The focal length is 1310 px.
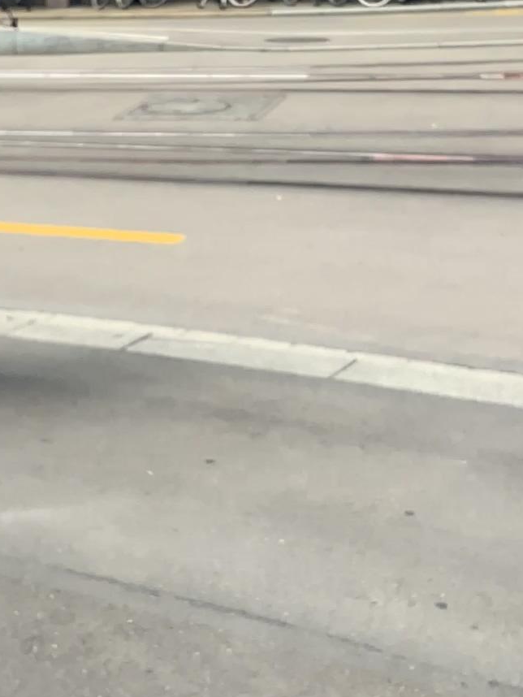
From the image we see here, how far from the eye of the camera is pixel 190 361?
4382 millimetres

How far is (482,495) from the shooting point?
3.36 metres

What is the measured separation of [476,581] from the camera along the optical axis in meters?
2.93

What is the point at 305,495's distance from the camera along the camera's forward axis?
132 inches

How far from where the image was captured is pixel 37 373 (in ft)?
14.0

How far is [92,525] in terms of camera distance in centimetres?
318

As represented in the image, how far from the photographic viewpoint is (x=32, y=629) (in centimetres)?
272

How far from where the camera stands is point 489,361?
437 centimetres

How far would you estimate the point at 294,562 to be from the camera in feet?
9.87
